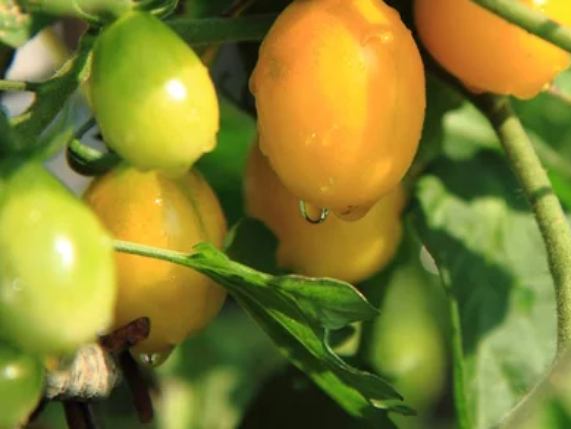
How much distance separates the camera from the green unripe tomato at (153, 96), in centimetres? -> 34.5 cm
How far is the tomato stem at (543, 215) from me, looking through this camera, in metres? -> 0.405 m
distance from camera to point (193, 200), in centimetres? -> 40.5 cm
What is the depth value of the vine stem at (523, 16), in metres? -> 0.357 m
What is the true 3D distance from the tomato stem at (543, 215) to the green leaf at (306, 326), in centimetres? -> 6.1 cm
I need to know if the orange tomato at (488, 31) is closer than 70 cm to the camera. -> Yes
